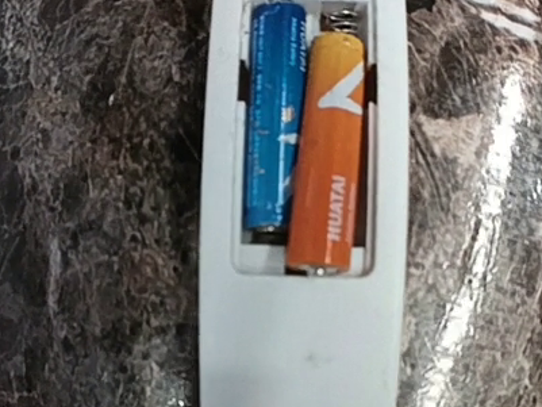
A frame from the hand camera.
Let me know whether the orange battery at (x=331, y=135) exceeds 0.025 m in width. no
